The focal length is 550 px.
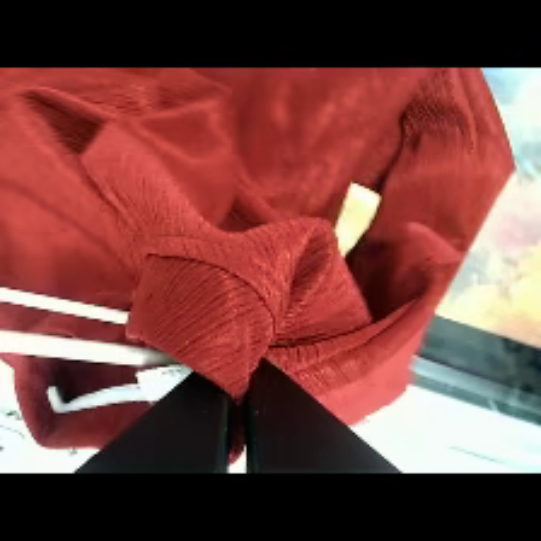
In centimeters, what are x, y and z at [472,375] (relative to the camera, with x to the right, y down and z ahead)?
(17.7, 5.6, 41.0)

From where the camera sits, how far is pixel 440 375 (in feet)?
1.354

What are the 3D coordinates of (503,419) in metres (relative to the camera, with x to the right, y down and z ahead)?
(0.203, 0.090, 0.418)

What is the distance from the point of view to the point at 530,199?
1.190 feet

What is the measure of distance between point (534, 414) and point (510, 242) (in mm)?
135

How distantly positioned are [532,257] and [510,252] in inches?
0.58

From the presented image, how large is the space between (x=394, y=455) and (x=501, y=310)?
0.138 meters

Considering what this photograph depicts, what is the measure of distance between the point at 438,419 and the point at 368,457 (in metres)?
0.310

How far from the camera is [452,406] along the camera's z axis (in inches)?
16.53

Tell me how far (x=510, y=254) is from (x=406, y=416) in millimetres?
141

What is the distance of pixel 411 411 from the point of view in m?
0.424

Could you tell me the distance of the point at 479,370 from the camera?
0.409 meters

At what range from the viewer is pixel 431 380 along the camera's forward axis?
1.361 feet

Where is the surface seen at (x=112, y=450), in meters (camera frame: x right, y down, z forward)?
(-0.032, 0.040, 0.146)

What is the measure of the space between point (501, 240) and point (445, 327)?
2.79 inches

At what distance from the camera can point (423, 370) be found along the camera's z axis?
41.3 centimetres

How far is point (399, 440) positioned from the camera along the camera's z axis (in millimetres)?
431

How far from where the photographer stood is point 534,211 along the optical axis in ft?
1.199
